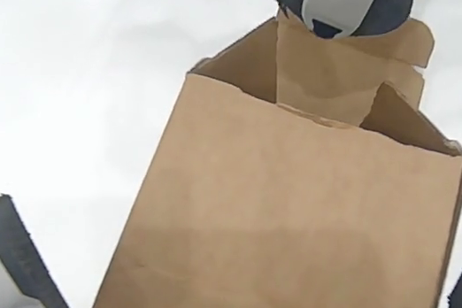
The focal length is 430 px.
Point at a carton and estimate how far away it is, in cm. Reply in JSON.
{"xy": [290, 234], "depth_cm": 10.5}
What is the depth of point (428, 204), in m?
0.110
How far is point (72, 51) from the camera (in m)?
0.210
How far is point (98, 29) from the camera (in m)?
0.213
